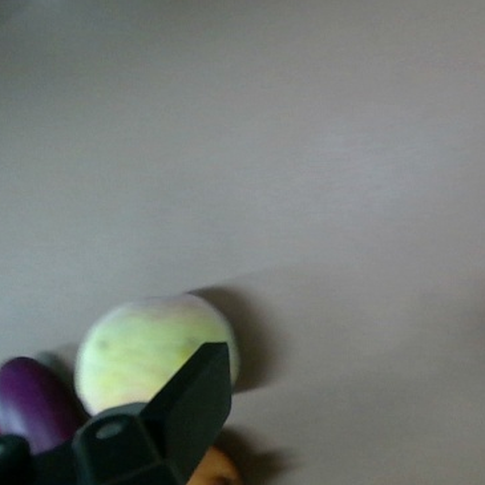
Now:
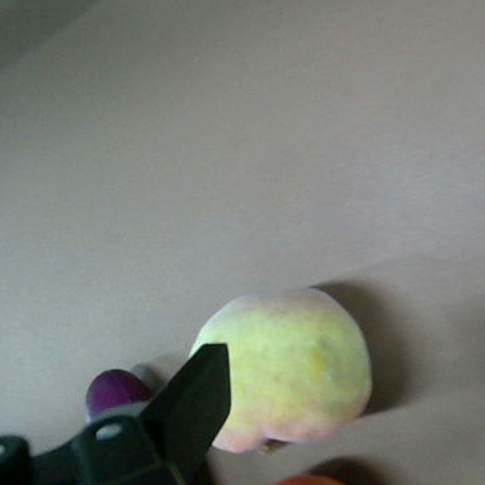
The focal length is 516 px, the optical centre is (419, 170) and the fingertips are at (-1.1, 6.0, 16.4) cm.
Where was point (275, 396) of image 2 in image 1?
[149, 384]
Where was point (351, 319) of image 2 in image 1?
[221, 319]
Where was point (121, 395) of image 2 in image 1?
[28, 381]
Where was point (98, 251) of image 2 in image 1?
[3, 253]
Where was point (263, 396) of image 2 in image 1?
[139, 384]
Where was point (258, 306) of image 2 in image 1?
[139, 312]
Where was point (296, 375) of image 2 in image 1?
[167, 367]
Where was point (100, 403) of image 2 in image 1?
[7, 387]
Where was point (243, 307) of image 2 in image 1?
[127, 313]
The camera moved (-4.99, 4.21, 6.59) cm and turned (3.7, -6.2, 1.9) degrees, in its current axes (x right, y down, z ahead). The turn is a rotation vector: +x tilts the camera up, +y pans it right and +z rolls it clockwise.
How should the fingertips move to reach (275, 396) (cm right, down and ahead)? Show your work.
Match in image 1: (149, 384)
Lens distortion: small
With the camera's turn undone = (149, 384) rotated by (-3.7, 6.2, -1.9) degrees = (217, 420)
Shift in x = 217 − 275 = -58 px
Pixels from centre = 217 − 419 = -202 px
Depth = (focal length × move right − pixels from centre × move ahead) / shift = (516 × (-4.99) − (-202) × 6.59) / (-58) = (-2574.84 − (-1331.18)) / (-58) = -1243.66 / (-58) = 21.4 cm
Right of the camera = (x − centre x) × depth / focal length = (275 − 419) × 21.4 / 516 = -6.0 cm
Down from the camera = (y − centre y) × depth / focal length = (396 − 170) × 21.4 / 516 = 9.4 cm
Offset = (right, down, depth) − fingertips = (-6.0, 9.4, 21.4) − (-1.1, 6.0, 16.4) = (-4.9, 3.4, 5.0) cm
If I closed now, would that point be between the fingertips? no
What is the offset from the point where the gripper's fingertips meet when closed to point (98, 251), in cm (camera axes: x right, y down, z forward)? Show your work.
Match in image 1: (3, 253)
Lens distortion: small
With the camera's turn undone = (3, 253) rotated by (-3.7, 6.2, -1.9) degrees = (87, 292)
Shift in y = 292 − 251 = 41 px
Pixels from centre = 292 − 170 = 122 px
Depth = (focal length × move down − pixels from centre × move ahead) / shift = (516 × 4.21 − 122 × 6.59) / 41 = (2172.36 − 803.98) / 41 = 1368.38 / 41 = 33.4 cm
Right of the camera ≈ -21.0 cm
Down from the camera ≈ 5.3 cm
Offset = (right, down, depth) − fingertips = (-21.0, 5.3, 33.4) − (-1.1, 6.0, 16.4) = (-19.9, -0.7, 17.0) cm
If I closed now, would that point be between the fingertips? no
